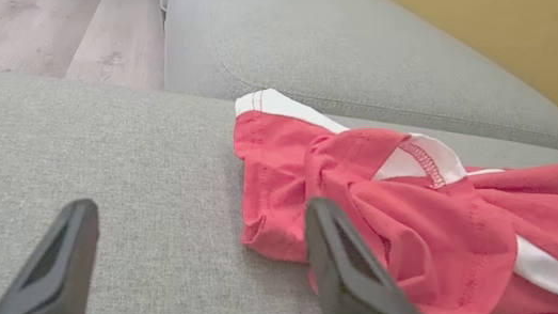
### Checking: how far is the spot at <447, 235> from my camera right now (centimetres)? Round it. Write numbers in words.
Twenty-three centimetres.

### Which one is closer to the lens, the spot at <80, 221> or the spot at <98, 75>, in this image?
The spot at <80, 221>.

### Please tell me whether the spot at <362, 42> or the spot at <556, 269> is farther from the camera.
The spot at <362, 42>.

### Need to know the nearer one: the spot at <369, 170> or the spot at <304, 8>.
The spot at <369, 170>.

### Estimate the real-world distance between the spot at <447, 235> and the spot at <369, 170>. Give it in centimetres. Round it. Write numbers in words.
Five centimetres.

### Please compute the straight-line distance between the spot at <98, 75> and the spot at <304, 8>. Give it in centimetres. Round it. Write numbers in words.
Seventy-two centimetres.

